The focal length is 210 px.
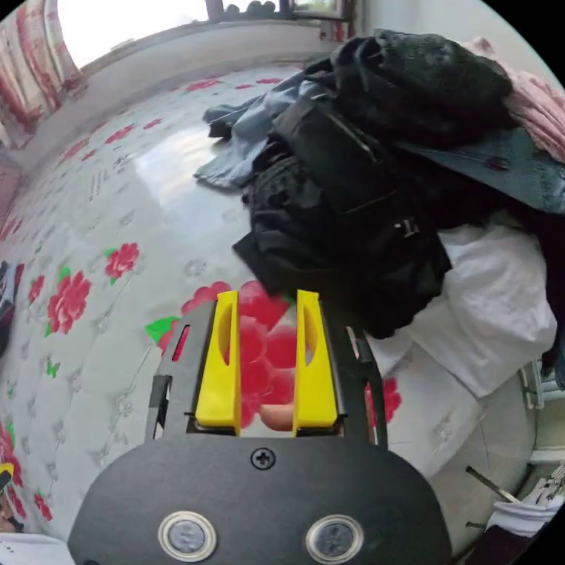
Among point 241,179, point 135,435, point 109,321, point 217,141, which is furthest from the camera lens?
point 217,141

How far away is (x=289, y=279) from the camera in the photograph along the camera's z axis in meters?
0.234

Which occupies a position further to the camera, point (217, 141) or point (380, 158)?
point (217, 141)

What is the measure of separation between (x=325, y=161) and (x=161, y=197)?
1.050ft

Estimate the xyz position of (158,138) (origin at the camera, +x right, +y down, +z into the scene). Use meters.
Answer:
(-0.352, -0.444, 0.471)

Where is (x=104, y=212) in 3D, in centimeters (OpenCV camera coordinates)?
(-39.2, -16.9, 34.5)

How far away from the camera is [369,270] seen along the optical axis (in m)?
0.204

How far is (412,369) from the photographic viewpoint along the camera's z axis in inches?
8.99

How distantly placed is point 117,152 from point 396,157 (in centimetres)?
75.3

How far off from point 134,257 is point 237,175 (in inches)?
9.12

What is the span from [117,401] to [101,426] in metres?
0.055

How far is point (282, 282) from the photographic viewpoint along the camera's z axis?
9.62 inches

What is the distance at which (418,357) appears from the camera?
235 mm

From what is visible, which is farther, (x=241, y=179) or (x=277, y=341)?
(x=241, y=179)

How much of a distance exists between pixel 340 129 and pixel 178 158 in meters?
0.395

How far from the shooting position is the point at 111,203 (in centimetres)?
35.6

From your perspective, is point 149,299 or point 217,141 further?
point 217,141

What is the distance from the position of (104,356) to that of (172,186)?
13.34 inches

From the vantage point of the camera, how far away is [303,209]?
0.225 m

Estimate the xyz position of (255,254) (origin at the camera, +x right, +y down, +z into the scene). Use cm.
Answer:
(-3.7, -3.8, 27.9)

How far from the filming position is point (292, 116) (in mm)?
233

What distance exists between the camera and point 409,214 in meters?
0.191

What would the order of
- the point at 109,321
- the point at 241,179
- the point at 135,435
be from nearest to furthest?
1. the point at 135,435
2. the point at 109,321
3. the point at 241,179
